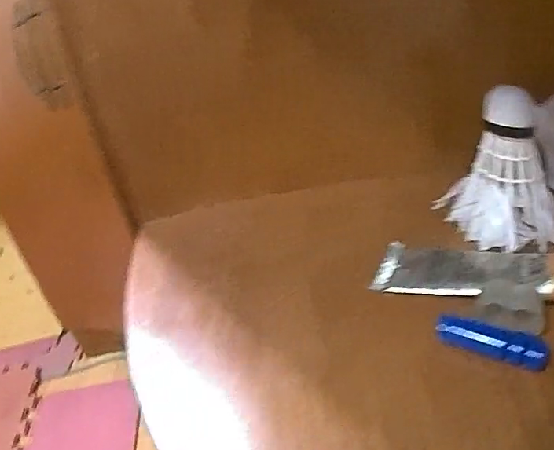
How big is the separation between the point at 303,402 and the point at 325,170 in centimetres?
18.6

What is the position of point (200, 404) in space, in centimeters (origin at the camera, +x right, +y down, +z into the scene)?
(-3.3, 7.4, 19.1)

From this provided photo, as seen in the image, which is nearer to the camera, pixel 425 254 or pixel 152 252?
pixel 425 254

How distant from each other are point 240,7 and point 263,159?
0.105 m

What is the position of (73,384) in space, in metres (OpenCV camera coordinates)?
(-0.423, 0.299, 0.887)

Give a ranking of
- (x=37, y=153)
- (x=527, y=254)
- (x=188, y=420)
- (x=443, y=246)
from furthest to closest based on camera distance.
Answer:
1. (x=37, y=153)
2. (x=443, y=246)
3. (x=527, y=254)
4. (x=188, y=420)

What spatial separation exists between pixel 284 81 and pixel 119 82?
0.105 metres

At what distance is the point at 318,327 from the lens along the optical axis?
0.710 ft

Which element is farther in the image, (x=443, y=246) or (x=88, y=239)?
(x=88, y=239)

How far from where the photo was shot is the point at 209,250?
11.62 inches

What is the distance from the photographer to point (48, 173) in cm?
63.9

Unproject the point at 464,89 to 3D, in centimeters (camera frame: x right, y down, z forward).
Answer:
(12.0, -9.6, 29.8)

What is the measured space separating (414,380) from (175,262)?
0.169m

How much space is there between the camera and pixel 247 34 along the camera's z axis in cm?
28.3

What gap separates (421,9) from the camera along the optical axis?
0.273m

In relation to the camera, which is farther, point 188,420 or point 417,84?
point 417,84

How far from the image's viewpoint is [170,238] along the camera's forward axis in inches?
12.63

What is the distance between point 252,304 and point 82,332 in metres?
0.776

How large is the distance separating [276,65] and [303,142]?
56 millimetres

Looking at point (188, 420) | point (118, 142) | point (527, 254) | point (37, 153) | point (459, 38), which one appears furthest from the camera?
point (37, 153)

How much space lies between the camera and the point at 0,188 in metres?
0.710

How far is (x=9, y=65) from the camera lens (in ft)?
1.797

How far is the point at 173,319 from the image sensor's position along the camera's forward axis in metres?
0.246
